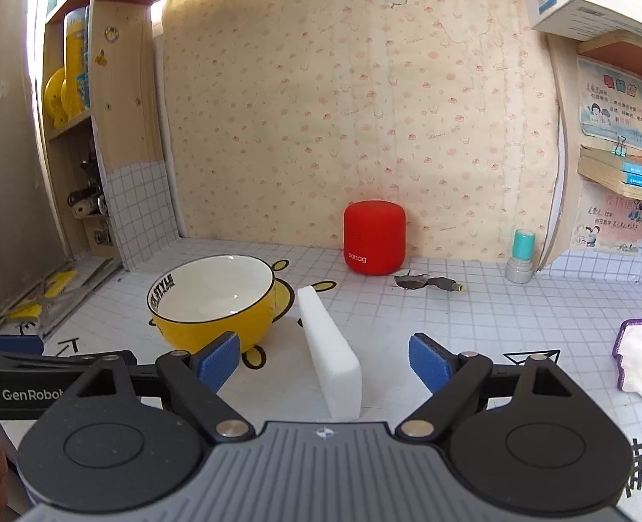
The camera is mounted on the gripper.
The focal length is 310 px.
The distance from the camera to the spot at pixel 71,370 is 8.8 cm.
The distance from the spot at pixel 281,172 to the spot at pixel 184,52 is 26.2 cm.
Measured in 3D, the distance from the spot at pixel 155,31 to the spot at pixel 118,138 is 20.9 cm.
A straight line from the spot at pixel 140,362 to the spot at pixel 391,350 would be 23.7 cm long.
The spot at pixel 281,172 is at a depth of 43.6 cm.
Along the camera's viewing axis, the spot at pixel 140,362 is 25.6 cm out.
The picture puts the spot at pixel 155,31 at a depth of 37.7 cm.
Comparing how far the spot at pixel 391,350 and the spot at pixel 118,138 are from the camera, the nearer is the spot at pixel 391,350.
